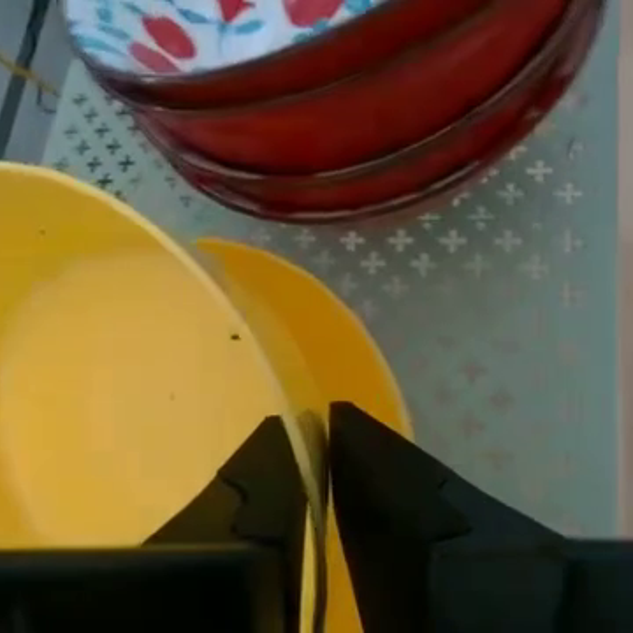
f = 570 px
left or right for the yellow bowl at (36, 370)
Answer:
left
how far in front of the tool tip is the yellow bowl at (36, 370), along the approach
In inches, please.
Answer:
2.0
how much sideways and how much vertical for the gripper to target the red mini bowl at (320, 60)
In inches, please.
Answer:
0.0 right, 2.5 up
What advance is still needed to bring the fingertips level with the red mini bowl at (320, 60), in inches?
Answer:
0.3
